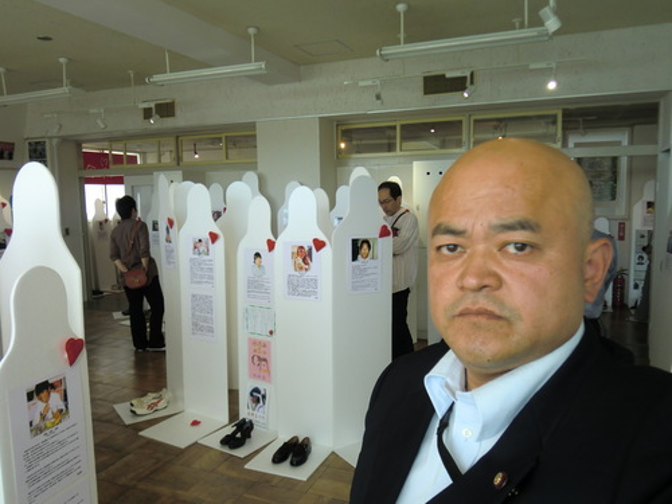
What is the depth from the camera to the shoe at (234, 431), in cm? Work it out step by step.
Edges: (245, 418), (221, 445)
Physical size parallel to the image plane: about 23.1 cm
Size in the image = sqrt((245 - 221)^2 + (445 - 418)^2) = 36 px
Focal length: about 500 px
Distance from the camera = focal length * physical size / size in the image = 500 * 23.1 / 36 = 320.8 cm
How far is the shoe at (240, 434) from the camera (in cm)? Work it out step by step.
Edges: (250, 419), (234, 449)
Physical size parallel to the image plane: about 21.7 cm
Size in the image = sqrt((250 - 234)^2 + (449 - 419)^2) = 34 px
Distance from the camera = focal length * physical size / size in the image = 500 * 21.7 / 34 = 319.1 cm
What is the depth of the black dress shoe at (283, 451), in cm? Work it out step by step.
Edges: (298, 436), (272, 463)
Physical size parallel to the image plane: about 22.6 cm
Size in the image = sqrt((298 - 272)^2 + (463 - 436)^2) = 37 px
Distance from the camera = focal length * physical size / size in the image = 500 * 22.6 / 37 = 305.4 cm
